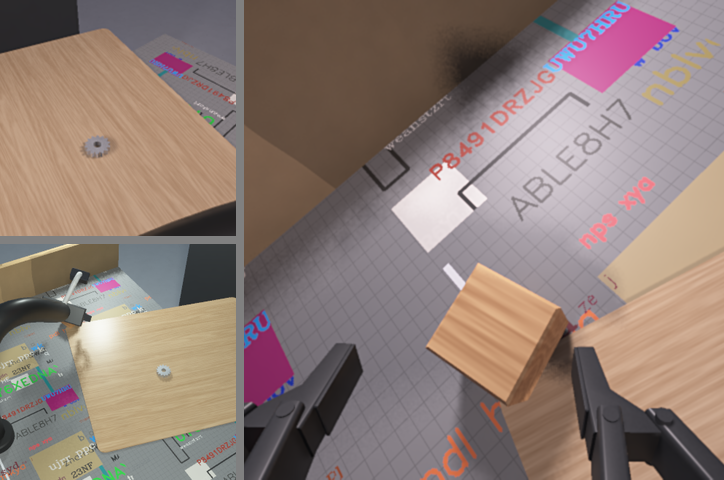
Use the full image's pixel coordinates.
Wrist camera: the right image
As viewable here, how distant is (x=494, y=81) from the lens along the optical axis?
0.856 ft

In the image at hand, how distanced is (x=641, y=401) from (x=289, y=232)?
10.23 inches

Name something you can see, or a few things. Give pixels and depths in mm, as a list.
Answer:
- block (499,335): 139 mm

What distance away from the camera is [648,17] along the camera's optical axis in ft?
0.781

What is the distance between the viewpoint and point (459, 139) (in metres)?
0.249

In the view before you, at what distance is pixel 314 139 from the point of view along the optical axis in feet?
0.830

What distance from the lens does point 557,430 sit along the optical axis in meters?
0.157

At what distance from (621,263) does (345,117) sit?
0.218 metres

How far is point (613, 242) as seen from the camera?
7.24 inches

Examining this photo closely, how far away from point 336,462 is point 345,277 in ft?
0.346

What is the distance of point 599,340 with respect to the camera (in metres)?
0.165

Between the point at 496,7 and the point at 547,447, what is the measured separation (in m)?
0.307

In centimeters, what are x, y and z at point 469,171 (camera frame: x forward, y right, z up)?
(23.5, -0.9, 4.8)

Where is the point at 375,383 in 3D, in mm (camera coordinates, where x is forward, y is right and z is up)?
(199, -61, -82)

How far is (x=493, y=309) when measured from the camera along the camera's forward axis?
0.144m
